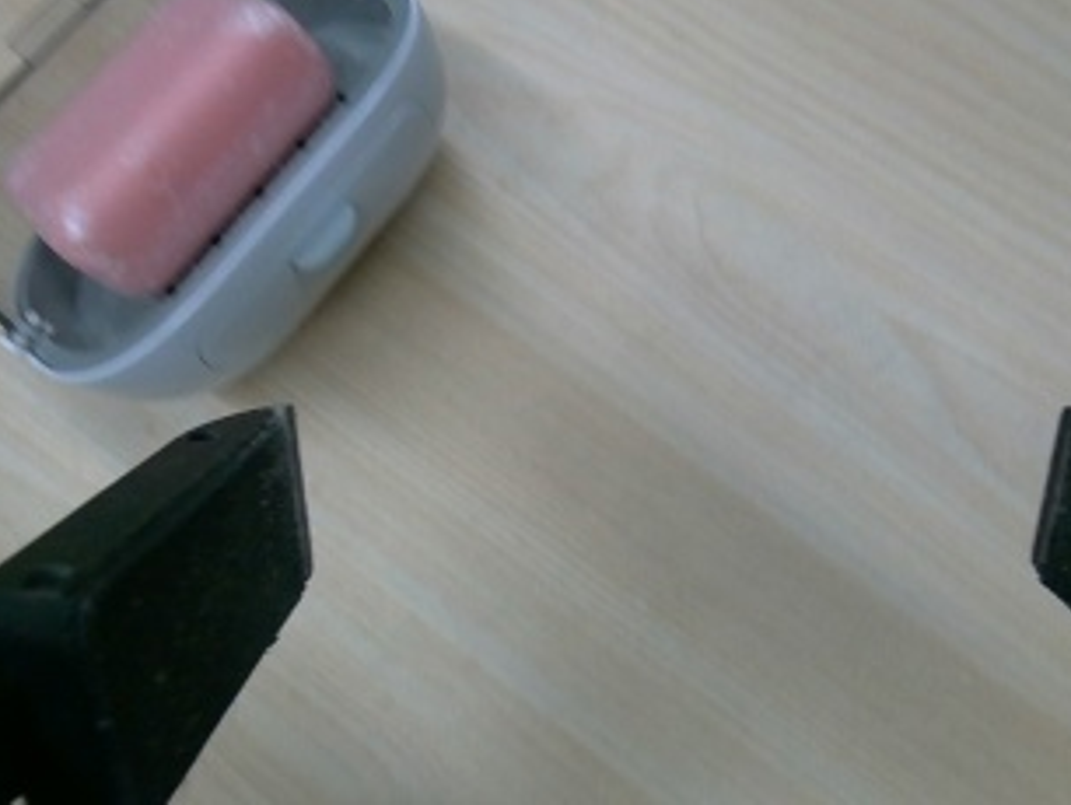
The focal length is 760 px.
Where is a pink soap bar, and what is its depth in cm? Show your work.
Pixel: (138, 169)
Opposite edges: (61, 252), (288, 19)
Span in pixels = √((288 - 61)² + (252 - 19)²) = 325 px
True span ≈ 7.4 cm
Depth = focal length × true span / span in pixels = 760 × 7.4 / 325 = 17.3 cm
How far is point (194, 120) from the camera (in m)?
0.173
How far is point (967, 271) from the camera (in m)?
0.229
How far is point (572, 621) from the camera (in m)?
0.212
